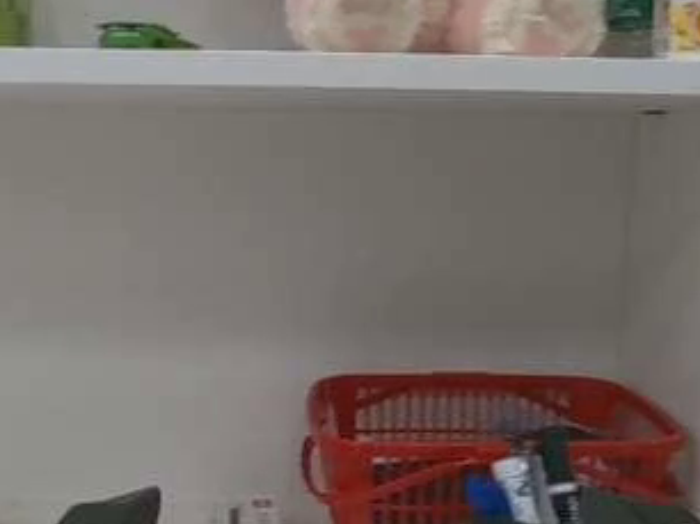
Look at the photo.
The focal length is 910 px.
The point at column 3, row 3 lies at roughly 62.2 centimeters from the camera.
The point at column 193, row 486 has a depth from the camera of 71.6 centimeters.
Looking through the camera, the point at column 419, row 408 is about 70.8 centimeters away.
The point at column 197, row 14 lies at roughly 67.2 centimeters from the camera.
